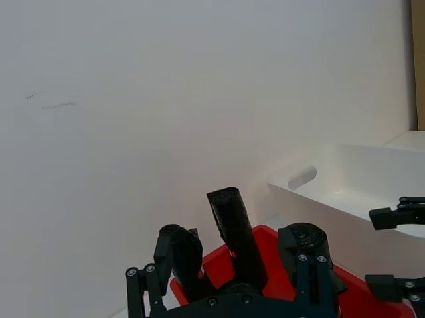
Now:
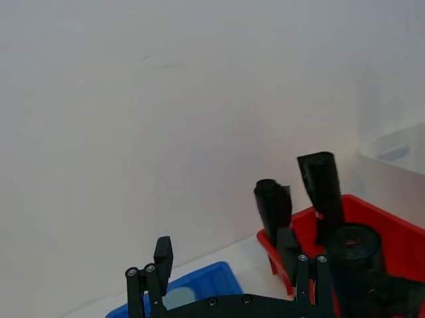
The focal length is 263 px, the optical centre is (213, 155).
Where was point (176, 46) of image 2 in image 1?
[65, 84]
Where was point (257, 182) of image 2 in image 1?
[161, 229]
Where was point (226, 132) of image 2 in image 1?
[133, 172]
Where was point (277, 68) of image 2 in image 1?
[183, 103]
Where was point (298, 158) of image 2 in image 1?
[207, 195]
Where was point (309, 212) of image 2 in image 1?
[222, 251]
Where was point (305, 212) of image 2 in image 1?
[218, 252]
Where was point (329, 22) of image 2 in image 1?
[230, 57]
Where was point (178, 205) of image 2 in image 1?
[84, 259]
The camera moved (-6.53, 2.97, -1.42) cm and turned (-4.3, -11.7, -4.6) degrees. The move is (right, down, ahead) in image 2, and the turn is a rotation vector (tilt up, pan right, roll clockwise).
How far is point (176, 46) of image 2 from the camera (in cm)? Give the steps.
Same point in image 1: (65, 84)
Lens distortion: small
Without the rotation = (65, 84) rotated by (4.3, 11.7, 4.6) degrees = (133, 60)
Shift in x = 133 - 176 = -43 px
Pixels from centre = 133 - 213 = -80 px
Depth = (focal length * move right - pixels from centre * move ahead) / shift = (263 * (-6.53) - (-80) * (-1.42)) / (-43) = (-1717.39 - 113.6) / (-43) = -1830.99 / (-43) = 42.6 cm
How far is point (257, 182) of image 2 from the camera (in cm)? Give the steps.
Same point in image 1: (161, 229)
Lens distortion: small
Without the rotation = (161, 229) rotated by (4.3, 11.7, 4.6) degrees = (211, 205)
Shift in x = 211 - 257 = -46 px
Pixels from centre = 211 - 213 = -2 px
Depth = (focal length * move right - pixels from centre * move ahead) / shift = (263 * (-6.53) - (-2) * (-1.42)) / (-46) = (-1717.39 - 2.84) / (-46) = -1720.23 / (-46) = 37.4 cm
